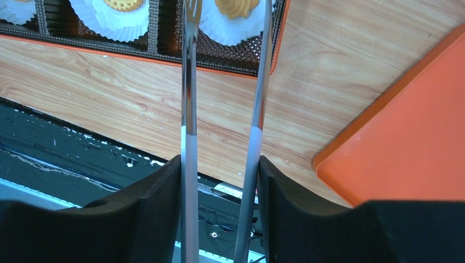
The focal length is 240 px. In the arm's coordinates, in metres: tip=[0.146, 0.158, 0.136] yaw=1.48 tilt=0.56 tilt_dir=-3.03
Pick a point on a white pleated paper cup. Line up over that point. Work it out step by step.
White pleated paper cup: pixel (18, 13)
Where the gripper would land: (239, 113)
Offset right in the image ≈ -0.224 m
Offset up in the image ≈ 0.102 m
Image right, in the arm's axes = (cos(yaw), sin(yaw)) = (cos(1.48), sin(1.48)) = (0.091, 0.996)
Image up, in the arm's axes = (-sin(yaw), cos(yaw)) = (-0.996, 0.091)
Move = offset right × image right + offset up × image up = -0.224 × (0.091, 0.996) + 0.102 × (-0.996, 0.091) = (-0.122, -0.214) m
Target = tip + move = (0.146, 0.158) + (-0.122, -0.214) = (0.024, -0.056) m
Distance to move = √((-0.122)² + (-0.214)²) = 0.246 m
Lined up already (within 0.02 m)? 0.246 ≥ 0.02, so no
